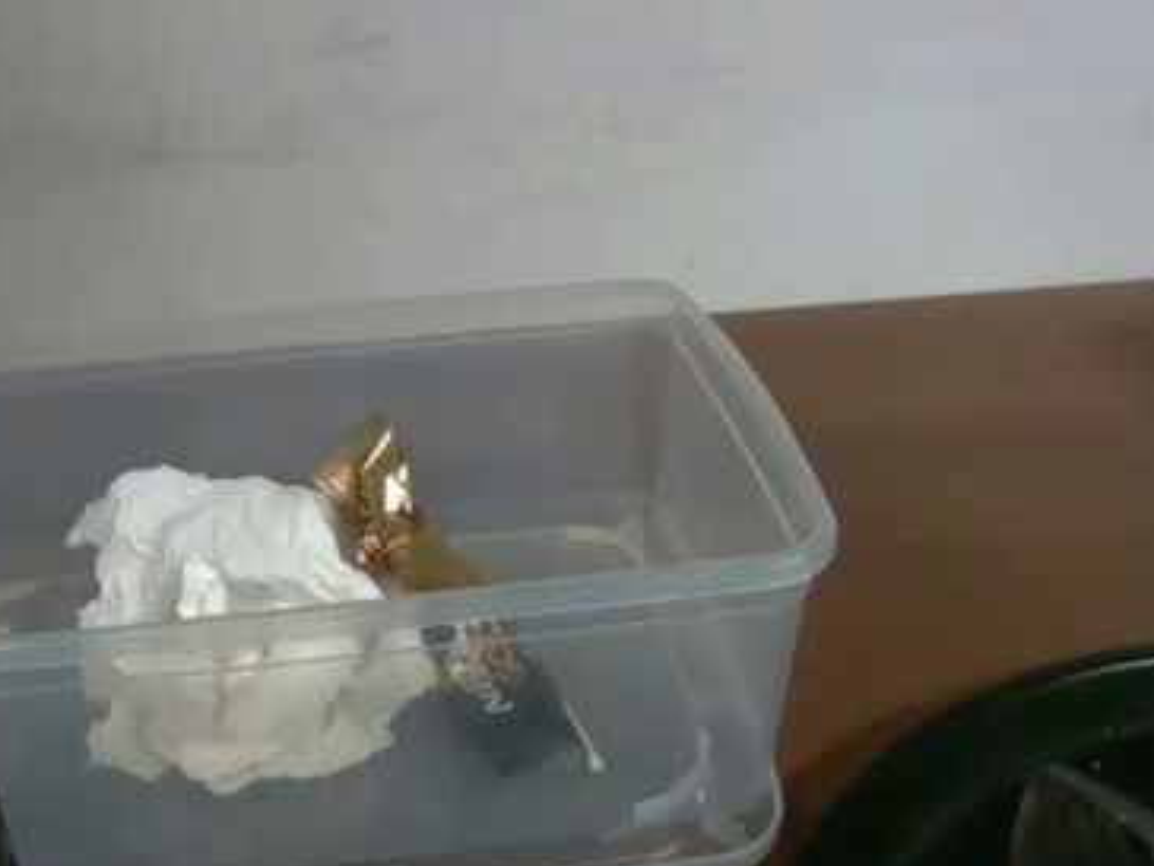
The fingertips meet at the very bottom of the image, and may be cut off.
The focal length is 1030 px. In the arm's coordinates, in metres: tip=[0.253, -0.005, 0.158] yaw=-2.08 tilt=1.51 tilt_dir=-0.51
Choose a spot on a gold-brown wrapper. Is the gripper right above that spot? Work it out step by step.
Gold-brown wrapper: at (505, 702)
Going straight down, the gripper lands: below the picture
Error right in the picture ≈ -0.008 m
Error up in the picture ≈ 0.125 m
Picture right, in the arm's axes = (cos(yaw), sin(yaw)) = (cos(-2.08), sin(-2.08)) = (-0.487, -0.873)
Picture up, in the arm's axes = (-sin(yaw), cos(yaw)) = (0.873, -0.487)
Move = error right · picture right + error up · picture up = -0.008 · (-0.487, -0.873) + 0.125 · (0.873, -0.487) = (0.113, -0.054) m
New position = tip + move = (0.253, -0.005) + (0.113, -0.054) = (0.366, -0.059) m
Length of the move = √(0.113² + (-0.054)²) = 0.125 m
Lined up (within 0.02 m)? 0.125 ≥ 0.02, so no
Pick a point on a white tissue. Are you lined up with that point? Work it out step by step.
White tissue: at (245, 715)
Going straight down, the gripper lands: below the picture
Error right in the picture ≈ -0.070 m
Error up in the picture ≈ 0.119 m
Picture right, in the arm's axes = (cos(yaw), sin(yaw)) = (cos(-2.08), sin(-2.08)) = (-0.487, -0.873)
Picture up, in the arm's axes = (-sin(yaw), cos(yaw)) = (0.873, -0.487)
Move = error right · picture right + error up · picture up = -0.070 · (-0.487, -0.873) + 0.119 · (0.873, -0.487) = (0.138, 0.003) m
New position = tip + move = (0.253, -0.005) + (0.138, 0.003) = (0.391, -0.002) m
Length of the move = √(0.138² + 0.003²) = 0.138 m
Lined up (within 0.02 m)? 0.138 ≥ 0.02, so no
